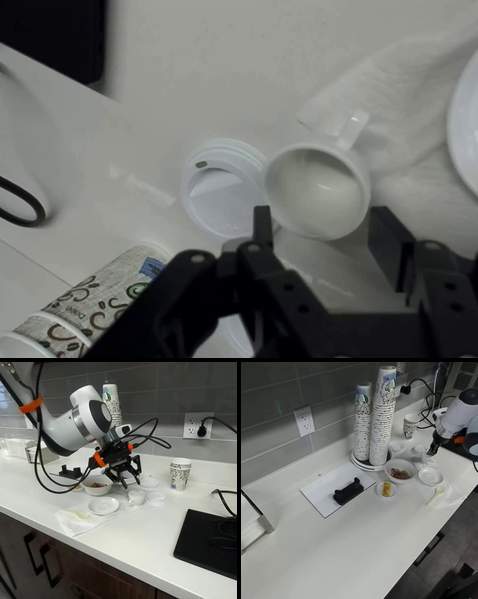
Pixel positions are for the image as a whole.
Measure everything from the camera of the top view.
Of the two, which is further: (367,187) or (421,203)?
(421,203)

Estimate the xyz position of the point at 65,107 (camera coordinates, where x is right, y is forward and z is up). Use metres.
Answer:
(-0.160, 0.346, 0.067)

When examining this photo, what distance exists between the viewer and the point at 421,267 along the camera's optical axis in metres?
0.107

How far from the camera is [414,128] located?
21.1 centimetres

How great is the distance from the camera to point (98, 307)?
28.9cm

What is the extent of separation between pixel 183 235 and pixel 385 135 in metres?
0.212

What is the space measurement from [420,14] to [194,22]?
13.9 cm

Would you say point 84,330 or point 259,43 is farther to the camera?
point 84,330

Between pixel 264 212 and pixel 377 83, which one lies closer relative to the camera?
pixel 264 212

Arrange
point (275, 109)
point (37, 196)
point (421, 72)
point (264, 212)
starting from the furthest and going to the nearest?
point (37, 196), point (275, 109), point (421, 72), point (264, 212)

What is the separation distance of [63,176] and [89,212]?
47 millimetres

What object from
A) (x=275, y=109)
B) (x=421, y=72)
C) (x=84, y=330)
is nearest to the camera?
(x=421, y=72)

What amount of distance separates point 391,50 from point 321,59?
1.57 inches

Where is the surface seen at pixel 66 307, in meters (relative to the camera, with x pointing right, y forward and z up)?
(-0.131, 0.285, -0.099)

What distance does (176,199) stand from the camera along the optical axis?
0.335 meters

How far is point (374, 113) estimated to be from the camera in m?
0.217

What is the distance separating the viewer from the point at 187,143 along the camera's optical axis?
0.978ft

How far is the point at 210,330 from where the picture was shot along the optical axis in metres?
0.119

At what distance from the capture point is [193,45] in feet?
0.836

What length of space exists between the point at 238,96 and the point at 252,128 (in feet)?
0.079

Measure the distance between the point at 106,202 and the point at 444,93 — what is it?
32.3 centimetres

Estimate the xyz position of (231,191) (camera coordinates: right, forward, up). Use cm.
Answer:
(-0.5, 28.1, -1.0)

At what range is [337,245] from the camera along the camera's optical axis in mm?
277
